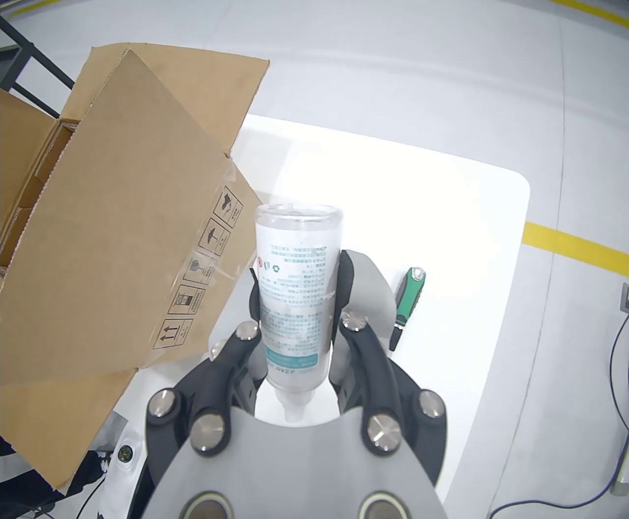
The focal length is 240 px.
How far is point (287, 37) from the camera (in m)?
1.31
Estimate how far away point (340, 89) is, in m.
1.18
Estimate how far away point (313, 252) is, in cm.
9.7
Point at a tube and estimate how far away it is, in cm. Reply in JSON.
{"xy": [298, 242], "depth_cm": 9.5}
